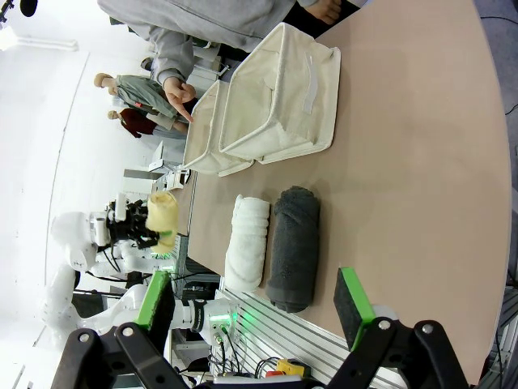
With the gripper opened to 4 centimetres, will the white towel seen at 249,241 fit between the fingers? no
Could you estimate how far the white towel seen at 249,241 is from the camera? 62.6 centimetres
How long is the white towel seen at 249,241 in reality? 20.9 centimetres
